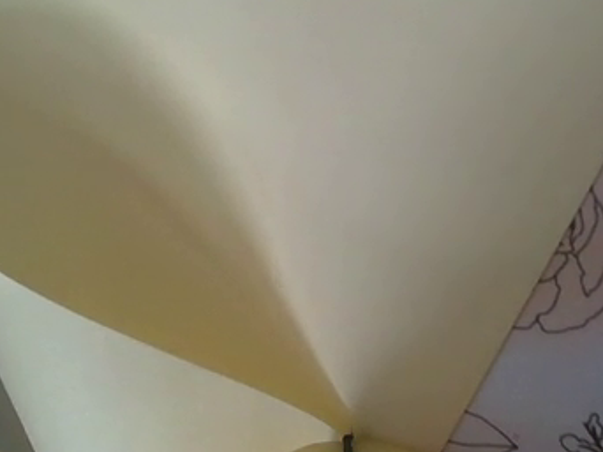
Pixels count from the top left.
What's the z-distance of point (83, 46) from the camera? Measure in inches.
3.9 in.

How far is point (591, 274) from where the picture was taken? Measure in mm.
67 mm.

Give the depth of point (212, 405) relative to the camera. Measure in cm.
10.5 cm.

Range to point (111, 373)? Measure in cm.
12.0 cm.

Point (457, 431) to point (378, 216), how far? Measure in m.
0.028 m.

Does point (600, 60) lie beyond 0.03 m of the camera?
Yes.

